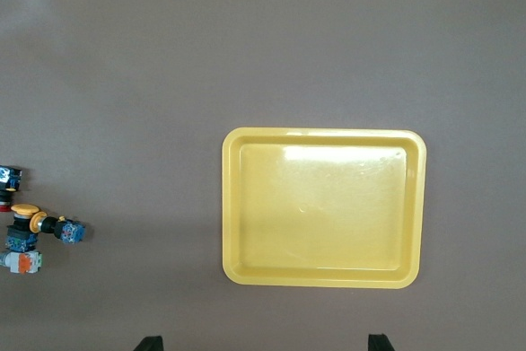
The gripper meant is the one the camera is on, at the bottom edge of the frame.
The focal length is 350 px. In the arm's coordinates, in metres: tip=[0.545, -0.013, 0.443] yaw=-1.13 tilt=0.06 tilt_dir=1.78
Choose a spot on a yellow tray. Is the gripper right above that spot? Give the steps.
Yellow tray: pixel (324, 204)
Going straight down, the gripper lands at: (295, 223)
Offset right in the picture ≈ 0.051 m
Offset up in the picture ≈ 0.032 m
Picture right, in the arm's axes = (cos(yaw), sin(yaw)) = (cos(-1.13), sin(-1.13)) = (0.427, -0.904)
Picture up, in the arm's axes = (-sin(yaw), cos(yaw)) = (0.904, 0.427)
Move = offset right × picture right + offset up × picture up = 0.051 × (0.427, -0.904) + 0.032 × (0.904, 0.427) = (0.051, -0.032) m
Goal = tip + move = (0.545, -0.013) + (0.051, -0.032) = (0.596, -0.045) m
Distance to move = √(0.051² + (-0.032)²) = 0.060 m
Lined up (within 0.02 m)? 0.060 ≥ 0.02, so no
